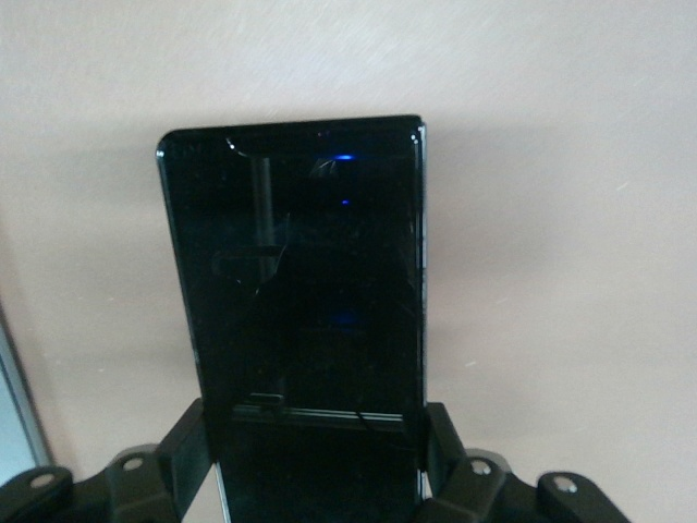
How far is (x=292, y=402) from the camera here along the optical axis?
13.1cm

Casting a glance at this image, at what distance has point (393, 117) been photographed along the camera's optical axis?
104 mm

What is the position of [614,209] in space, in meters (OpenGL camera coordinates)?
(0.114, 0.023, -0.180)

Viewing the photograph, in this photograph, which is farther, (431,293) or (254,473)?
(431,293)

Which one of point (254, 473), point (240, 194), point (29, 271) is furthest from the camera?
point (29, 271)

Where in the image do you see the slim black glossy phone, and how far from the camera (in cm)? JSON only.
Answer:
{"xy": [300, 274], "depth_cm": 11.7}

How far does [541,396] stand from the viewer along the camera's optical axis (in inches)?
8.50

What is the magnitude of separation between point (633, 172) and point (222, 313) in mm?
172

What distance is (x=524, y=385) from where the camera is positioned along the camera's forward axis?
8.38 inches

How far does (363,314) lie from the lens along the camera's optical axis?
12.0 centimetres

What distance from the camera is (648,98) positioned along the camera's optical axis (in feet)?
0.538

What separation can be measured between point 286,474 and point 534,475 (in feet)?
0.543

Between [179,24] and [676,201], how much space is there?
0.213 m

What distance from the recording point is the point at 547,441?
0.227 m

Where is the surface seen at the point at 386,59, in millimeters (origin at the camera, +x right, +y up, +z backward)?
(13, 76, -157)

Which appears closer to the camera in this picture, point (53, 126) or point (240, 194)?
point (240, 194)

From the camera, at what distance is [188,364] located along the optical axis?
20.1 cm

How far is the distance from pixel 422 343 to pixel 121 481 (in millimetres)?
86
